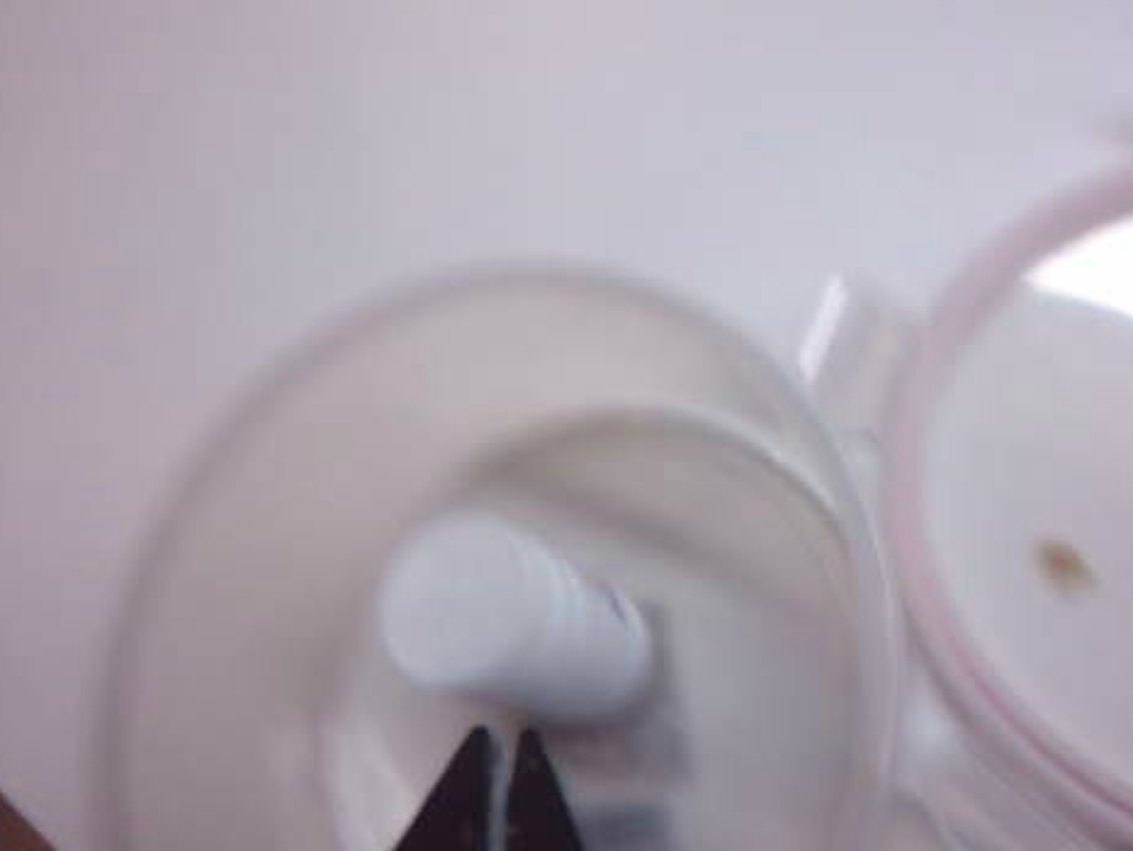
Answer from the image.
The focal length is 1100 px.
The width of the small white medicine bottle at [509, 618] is 3.2 cm.
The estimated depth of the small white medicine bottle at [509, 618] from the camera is 19.9 cm.
